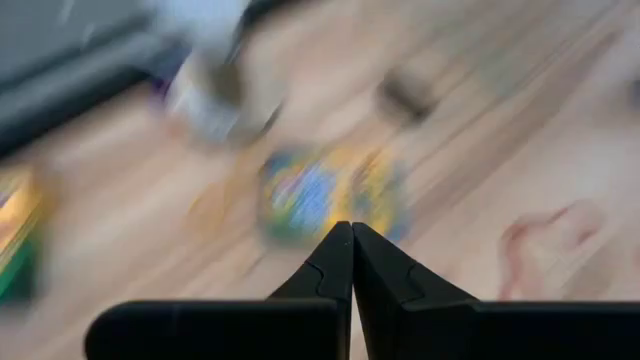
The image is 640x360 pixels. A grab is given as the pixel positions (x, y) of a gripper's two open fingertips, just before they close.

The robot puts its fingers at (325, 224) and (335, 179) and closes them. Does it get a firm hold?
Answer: No

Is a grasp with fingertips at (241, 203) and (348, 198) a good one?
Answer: No

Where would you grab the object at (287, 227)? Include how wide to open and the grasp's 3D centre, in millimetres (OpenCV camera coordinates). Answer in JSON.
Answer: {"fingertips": [[333, 147], [347, 243]], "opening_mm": 86, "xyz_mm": [15, 8, 277]}

